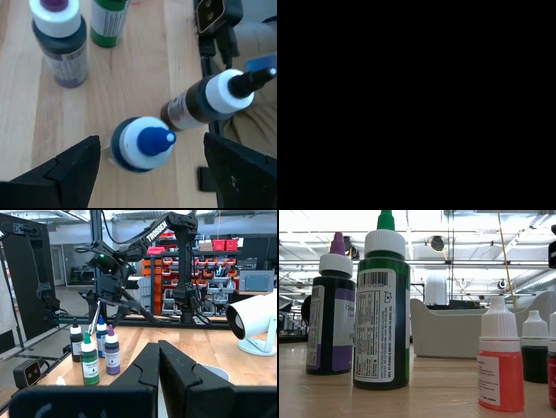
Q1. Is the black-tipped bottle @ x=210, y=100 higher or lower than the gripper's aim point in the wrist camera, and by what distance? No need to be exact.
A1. Up by 15 millimeters

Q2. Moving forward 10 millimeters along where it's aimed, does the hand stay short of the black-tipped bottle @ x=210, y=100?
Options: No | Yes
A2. Yes

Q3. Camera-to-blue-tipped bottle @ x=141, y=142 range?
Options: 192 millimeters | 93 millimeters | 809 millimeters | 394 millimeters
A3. 93 millimeters

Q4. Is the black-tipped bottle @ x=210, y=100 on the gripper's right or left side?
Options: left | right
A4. right

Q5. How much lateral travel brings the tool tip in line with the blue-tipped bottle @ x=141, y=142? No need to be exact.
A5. Left by 6 millimeters

